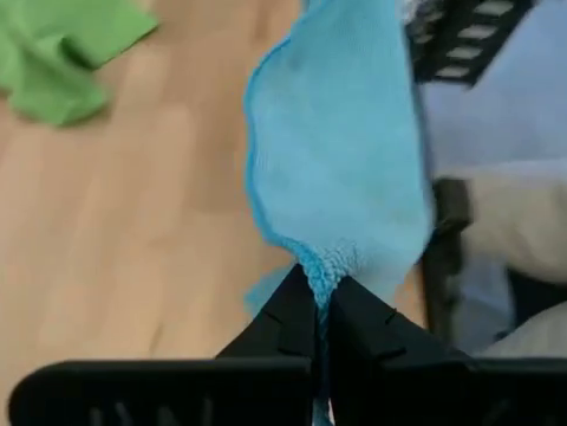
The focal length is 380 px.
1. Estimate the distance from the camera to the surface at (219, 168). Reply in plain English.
400 mm or so.
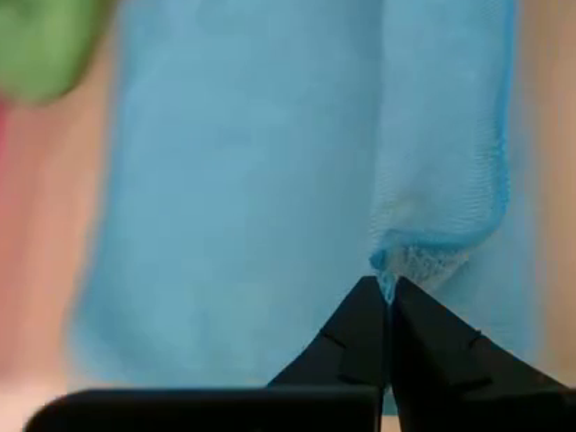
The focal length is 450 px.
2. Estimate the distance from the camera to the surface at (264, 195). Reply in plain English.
257 mm or so.
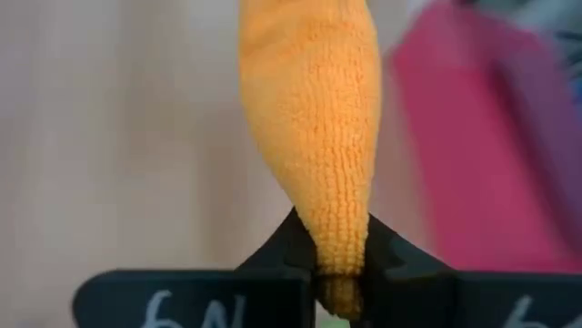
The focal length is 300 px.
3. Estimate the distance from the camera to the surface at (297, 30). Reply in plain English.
94 mm or so.
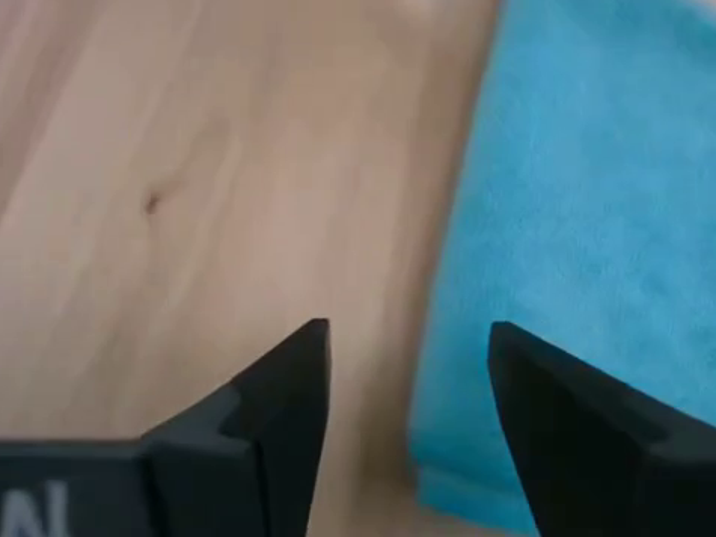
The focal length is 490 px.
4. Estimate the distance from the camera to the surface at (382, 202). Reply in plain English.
140 mm or so.
